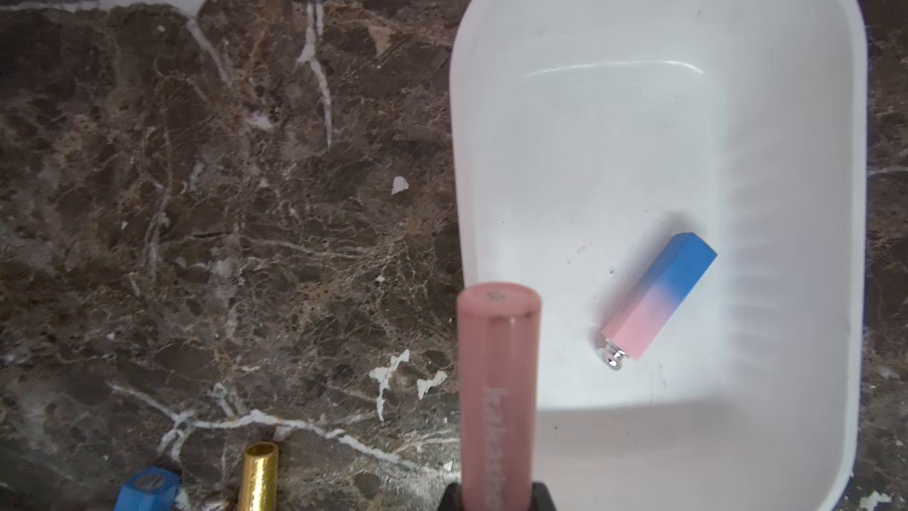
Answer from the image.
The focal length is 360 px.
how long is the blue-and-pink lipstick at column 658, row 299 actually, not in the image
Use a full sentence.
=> End to end, the blue-and-pink lipstick at column 658, row 299 spans about 7.9 cm.
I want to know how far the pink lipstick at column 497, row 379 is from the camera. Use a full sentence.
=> Looking through the camera, the pink lipstick at column 497, row 379 is about 6.5 cm away.
